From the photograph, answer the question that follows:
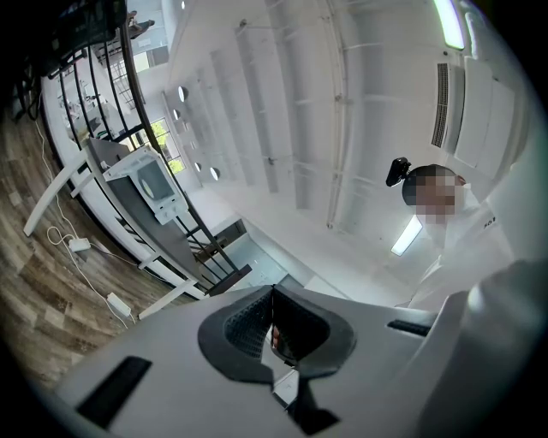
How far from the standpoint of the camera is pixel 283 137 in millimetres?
3126

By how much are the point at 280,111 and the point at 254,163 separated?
7.149 feet

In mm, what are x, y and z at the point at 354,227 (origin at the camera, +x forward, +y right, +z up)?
(2800, 1951, -152)

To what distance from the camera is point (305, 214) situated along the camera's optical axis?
3980mm

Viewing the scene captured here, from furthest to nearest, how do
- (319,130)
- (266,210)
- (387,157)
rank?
(266,210) → (319,130) → (387,157)

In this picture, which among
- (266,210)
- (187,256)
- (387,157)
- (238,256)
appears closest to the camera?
(187,256)

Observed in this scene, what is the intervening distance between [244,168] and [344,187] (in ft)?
13.699

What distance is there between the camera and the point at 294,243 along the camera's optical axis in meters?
3.393

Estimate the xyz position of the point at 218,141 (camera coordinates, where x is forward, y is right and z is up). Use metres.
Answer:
(5.167, -2.497, 3.693)

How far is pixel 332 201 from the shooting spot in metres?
2.809

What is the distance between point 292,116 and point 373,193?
2.394 metres

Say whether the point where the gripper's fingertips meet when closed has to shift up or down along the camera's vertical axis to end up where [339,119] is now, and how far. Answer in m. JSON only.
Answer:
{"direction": "up", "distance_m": 1.752}

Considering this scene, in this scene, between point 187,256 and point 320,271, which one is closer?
point 187,256

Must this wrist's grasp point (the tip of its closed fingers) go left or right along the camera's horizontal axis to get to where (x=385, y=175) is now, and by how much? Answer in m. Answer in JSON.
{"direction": "right", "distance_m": 1.952}

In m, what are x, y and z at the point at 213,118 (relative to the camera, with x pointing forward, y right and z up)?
(4.354, -2.512, 4.375)

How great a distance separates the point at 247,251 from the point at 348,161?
203.37 inches

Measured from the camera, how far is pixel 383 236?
7.496 feet

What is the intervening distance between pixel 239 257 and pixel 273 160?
4.420 metres

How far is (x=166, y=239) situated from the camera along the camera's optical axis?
0.783m

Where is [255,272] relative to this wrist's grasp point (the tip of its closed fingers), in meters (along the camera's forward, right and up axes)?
(4.964, -0.723, -2.030)

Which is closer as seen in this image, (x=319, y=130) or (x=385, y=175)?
(x=385, y=175)

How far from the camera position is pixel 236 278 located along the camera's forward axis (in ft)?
9.311

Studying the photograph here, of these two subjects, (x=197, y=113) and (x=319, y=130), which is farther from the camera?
(x=197, y=113)

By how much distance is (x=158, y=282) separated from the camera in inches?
54.48

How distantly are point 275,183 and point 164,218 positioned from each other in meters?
4.053

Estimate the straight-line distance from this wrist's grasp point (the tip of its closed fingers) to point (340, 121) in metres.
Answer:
2.585

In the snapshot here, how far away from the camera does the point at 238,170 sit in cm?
556.9
